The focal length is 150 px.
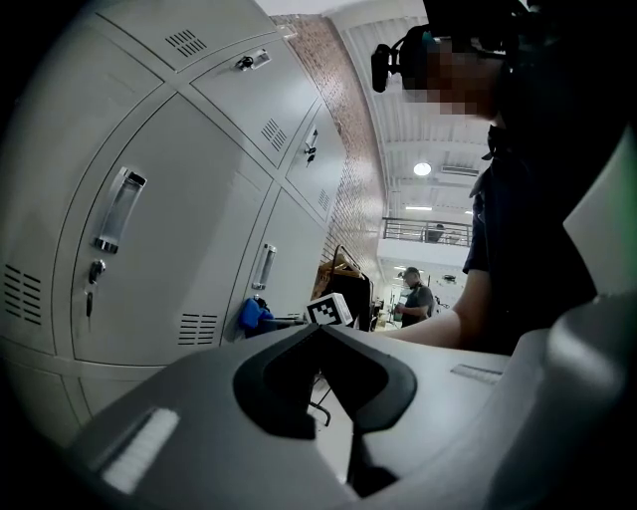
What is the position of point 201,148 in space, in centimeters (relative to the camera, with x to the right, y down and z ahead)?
(-19.0, -16.9, 17.7)

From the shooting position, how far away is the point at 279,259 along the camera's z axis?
1.232 ft

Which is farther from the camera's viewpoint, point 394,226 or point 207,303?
point 394,226

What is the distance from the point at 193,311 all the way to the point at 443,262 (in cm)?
575.3

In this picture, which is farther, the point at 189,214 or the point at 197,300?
the point at 197,300

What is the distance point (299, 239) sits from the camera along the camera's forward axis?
1.443ft

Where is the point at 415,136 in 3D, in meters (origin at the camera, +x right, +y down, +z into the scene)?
(2.657, -3.207, 3.088)

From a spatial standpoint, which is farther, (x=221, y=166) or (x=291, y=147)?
(x=291, y=147)

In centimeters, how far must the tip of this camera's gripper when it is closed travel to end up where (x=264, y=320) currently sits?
25.3

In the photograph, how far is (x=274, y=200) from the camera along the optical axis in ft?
1.107

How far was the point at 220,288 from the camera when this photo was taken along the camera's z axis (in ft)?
0.800

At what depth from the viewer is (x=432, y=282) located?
157.95 inches

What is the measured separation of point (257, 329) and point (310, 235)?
1.044ft

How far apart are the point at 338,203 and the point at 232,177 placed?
171.6 centimetres

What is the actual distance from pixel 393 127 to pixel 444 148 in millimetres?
1616

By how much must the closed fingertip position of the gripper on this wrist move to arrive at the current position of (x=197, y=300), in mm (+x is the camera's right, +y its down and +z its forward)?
(-211, 25, 96)

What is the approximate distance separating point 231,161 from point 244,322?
309 mm

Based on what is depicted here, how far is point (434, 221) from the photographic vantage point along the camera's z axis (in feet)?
15.313

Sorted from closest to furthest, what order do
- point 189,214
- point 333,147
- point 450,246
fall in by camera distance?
point 189,214 < point 333,147 < point 450,246

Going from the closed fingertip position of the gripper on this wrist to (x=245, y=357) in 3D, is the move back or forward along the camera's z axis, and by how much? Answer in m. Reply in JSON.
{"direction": "back", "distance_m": 0.048}

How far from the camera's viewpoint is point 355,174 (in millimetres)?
2257

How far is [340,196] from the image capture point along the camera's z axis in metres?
1.852

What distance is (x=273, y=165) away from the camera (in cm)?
31.8

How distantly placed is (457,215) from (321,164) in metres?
6.577

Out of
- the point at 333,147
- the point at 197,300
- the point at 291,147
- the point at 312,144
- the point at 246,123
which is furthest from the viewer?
the point at 333,147

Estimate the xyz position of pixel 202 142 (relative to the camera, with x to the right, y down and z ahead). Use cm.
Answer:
(-19.0, -18.1, 17.5)

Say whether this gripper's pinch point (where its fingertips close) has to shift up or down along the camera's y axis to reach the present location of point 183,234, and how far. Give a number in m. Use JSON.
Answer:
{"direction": "up", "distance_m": 0.082}
